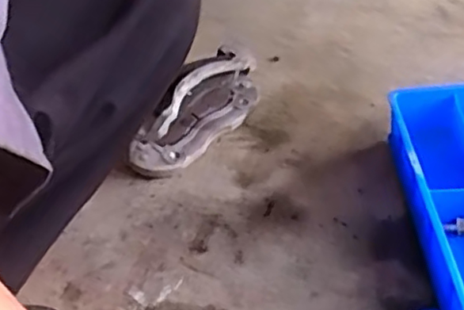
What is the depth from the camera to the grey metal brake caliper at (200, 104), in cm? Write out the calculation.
Edge pixels: (238, 50), (146, 178)
True span across the view ≈ 18.5 cm
Span in the image = √((238 - 146)² + (178 - 50)²) = 158 px
Focal length ≈ 620 px
Distance from the camera = focal length × true span / span in the image = 620 × 18.5 / 158 = 72.6 cm
